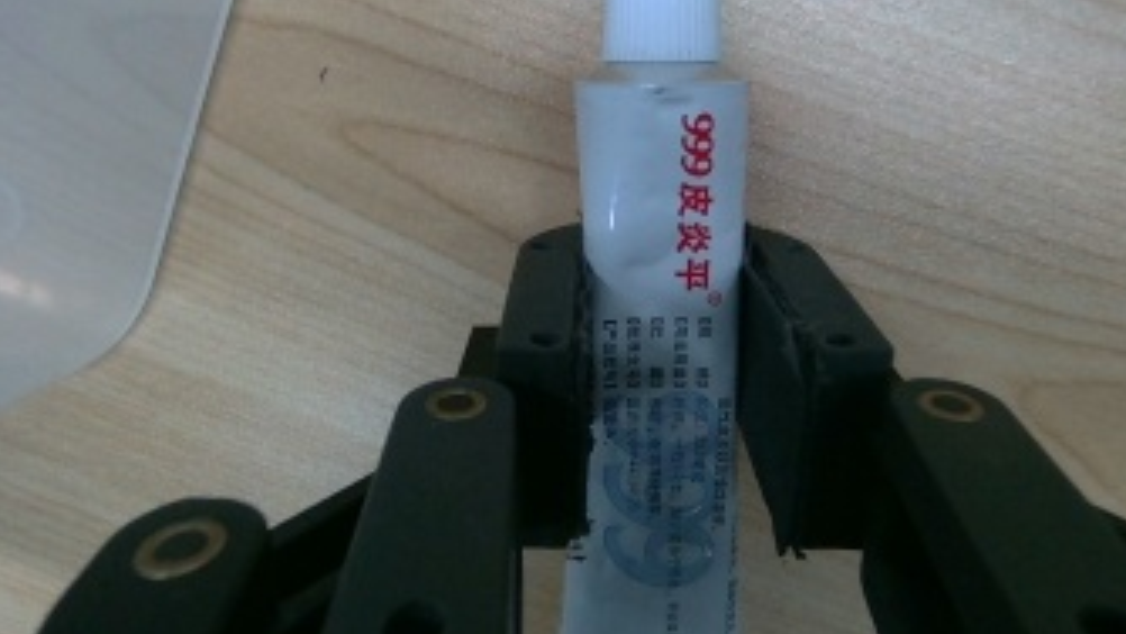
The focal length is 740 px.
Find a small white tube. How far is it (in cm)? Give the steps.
Position in the image: (662, 106)
Opposite edges: (592, 282), (737, 285)
Size in the image = √((737 - 592)² + (285 - 282)²) = 145 px
True size ≈ 1.6 cm
Depth = focal length · true size / size in the image = 740 · 1.6 / 145 = 8.2 cm
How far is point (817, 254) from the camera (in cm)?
9.9
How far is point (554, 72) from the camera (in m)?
0.106
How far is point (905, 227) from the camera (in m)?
0.106
